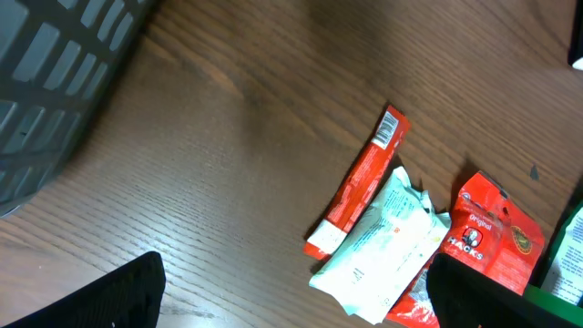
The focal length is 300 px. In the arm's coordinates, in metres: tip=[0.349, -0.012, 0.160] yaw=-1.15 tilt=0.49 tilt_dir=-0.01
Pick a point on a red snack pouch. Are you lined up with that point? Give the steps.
Red snack pouch: at (351, 200)
Spot straight below the gripper: (250, 199)
Error right in the image ~ 0.090 m
Error up in the image ~ -0.001 m
Image right, in the arm's axes = (cos(yaw), sin(yaw)) = (cos(-1.15), sin(-1.15)) = (0.408, -0.913)
Image up, in the arm's axes = (-sin(yaw), cos(yaw)) = (0.913, 0.408)
Move = error right * image right + error up * image up = 0.090 * (0.408, -0.913) + (-0.001) * (0.913, 0.408) = (0.036, -0.083) m
Goal = tip + move = (0.349, -0.012) + (0.036, -0.083) = (0.385, -0.095) m
Length of the move = sqrt(0.036**2 + (-0.083)**2) = 0.090 m
Lined up (within 0.02 m)? 0.090 >= 0.02, so no
